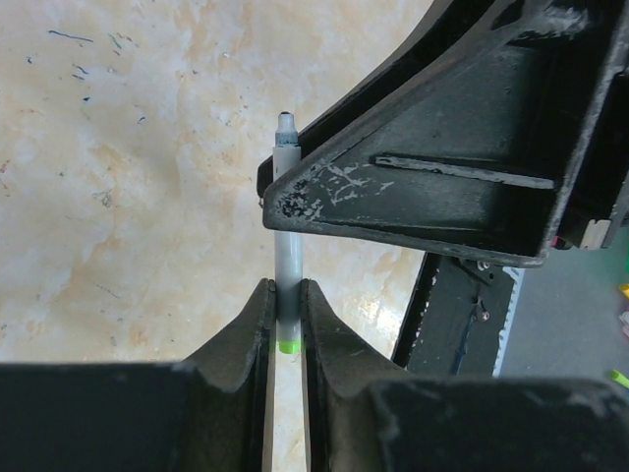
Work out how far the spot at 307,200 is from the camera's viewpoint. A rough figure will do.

That's 12 centimeters.

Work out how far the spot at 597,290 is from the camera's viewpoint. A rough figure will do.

That's 58 centimeters.

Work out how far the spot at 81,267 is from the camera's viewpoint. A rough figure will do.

That's 24 centimeters.

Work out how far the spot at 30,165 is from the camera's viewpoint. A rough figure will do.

That's 23 centimeters.

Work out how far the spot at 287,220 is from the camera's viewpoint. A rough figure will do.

That's 12 centimeters.

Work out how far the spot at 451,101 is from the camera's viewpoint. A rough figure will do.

That's 11 centimeters.

